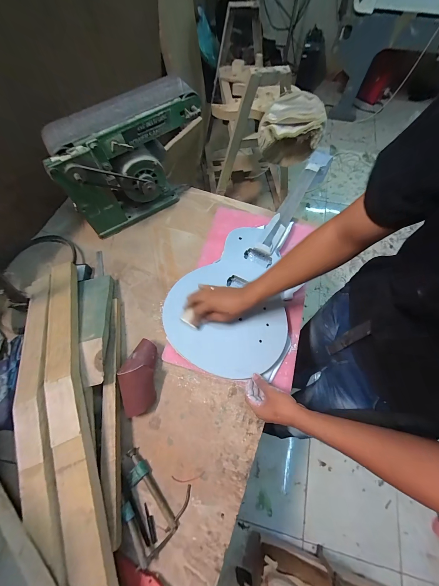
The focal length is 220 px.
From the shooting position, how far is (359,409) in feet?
1.53

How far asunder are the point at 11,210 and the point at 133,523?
826 mm

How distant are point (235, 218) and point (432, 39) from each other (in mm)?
2156

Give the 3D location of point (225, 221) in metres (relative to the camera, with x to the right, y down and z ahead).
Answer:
(0.021, -0.243, 0.743)

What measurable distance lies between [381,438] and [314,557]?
102.0 centimetres

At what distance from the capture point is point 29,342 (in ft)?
1.72

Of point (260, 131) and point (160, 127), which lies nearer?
point (160, 127)

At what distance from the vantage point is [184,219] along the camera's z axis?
29.74 inches

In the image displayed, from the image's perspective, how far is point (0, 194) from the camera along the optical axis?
1.901 feet

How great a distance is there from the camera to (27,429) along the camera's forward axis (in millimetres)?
414

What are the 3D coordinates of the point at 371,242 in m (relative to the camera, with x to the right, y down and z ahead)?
(0.242, -0.080, 0.350)

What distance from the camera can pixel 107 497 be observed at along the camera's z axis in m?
0.42

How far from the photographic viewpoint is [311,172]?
0.80 metres

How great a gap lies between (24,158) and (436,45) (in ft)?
8.63

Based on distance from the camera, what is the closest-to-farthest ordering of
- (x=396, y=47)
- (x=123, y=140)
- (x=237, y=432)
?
(x=237, y=432) → (x=123, y=140) → (x=396, y=47)

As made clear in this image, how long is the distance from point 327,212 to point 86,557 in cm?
198.8

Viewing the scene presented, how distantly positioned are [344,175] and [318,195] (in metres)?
0.32

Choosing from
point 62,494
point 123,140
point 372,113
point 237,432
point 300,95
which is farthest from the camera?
point 372,113

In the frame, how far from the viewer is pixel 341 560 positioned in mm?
903

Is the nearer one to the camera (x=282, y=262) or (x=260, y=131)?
(x=282, y=262)

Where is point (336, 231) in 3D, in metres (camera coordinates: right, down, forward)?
(0.189, -0.099, 0.354)

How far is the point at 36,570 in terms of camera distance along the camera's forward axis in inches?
13.60

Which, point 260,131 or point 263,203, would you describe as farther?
point 263,203
